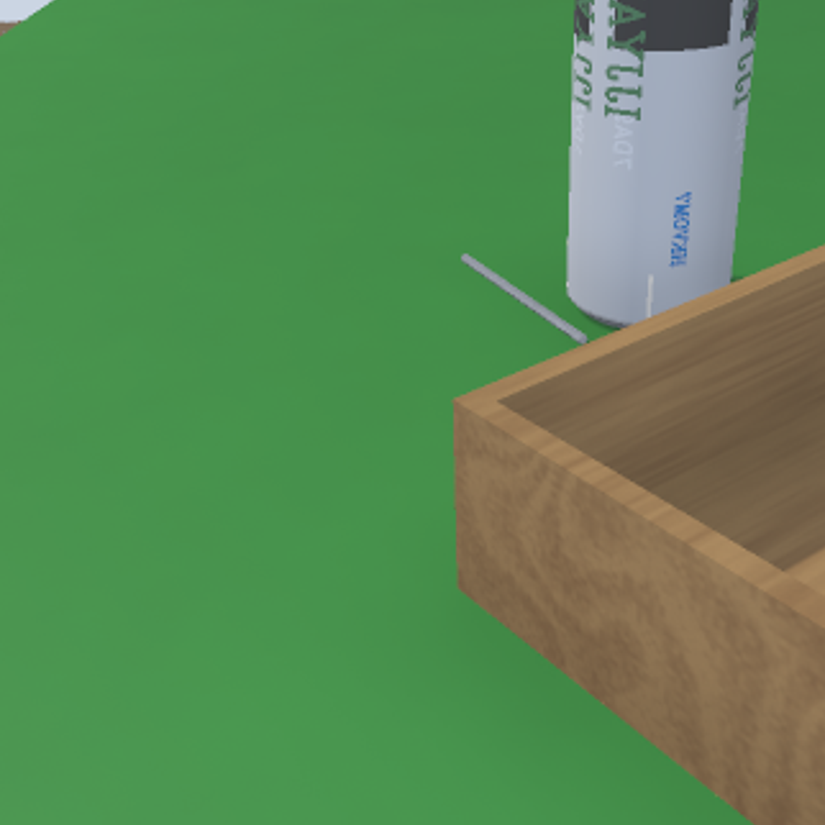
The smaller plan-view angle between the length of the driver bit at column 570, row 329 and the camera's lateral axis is 63°.
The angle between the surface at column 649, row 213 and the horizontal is 90°.
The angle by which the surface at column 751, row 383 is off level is 90°.
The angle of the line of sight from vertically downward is 59°.
